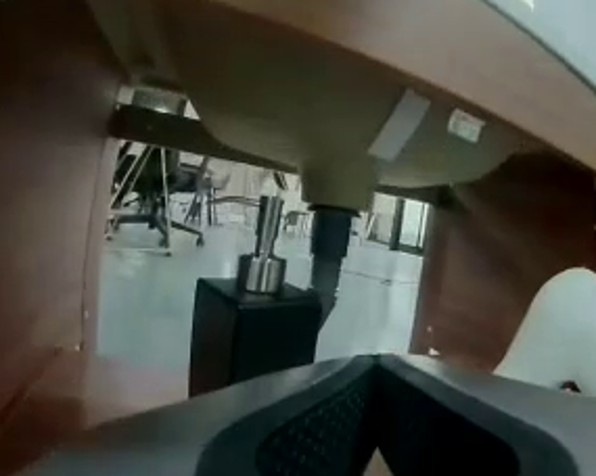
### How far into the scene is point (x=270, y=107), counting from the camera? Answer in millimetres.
approximately 229 mm

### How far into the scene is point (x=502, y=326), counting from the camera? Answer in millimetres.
approximately 396 mm

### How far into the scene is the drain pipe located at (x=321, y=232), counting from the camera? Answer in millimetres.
approximately 316 mm

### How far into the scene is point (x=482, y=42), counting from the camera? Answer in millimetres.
approximately 137 mm

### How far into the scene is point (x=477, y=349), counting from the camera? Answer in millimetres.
approximately 436 mm

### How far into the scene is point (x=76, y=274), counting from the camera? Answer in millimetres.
approximately 370 mm

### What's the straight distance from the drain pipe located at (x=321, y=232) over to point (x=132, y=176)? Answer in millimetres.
approximately 1784 mm

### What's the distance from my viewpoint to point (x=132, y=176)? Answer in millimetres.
approximately 1767 mm

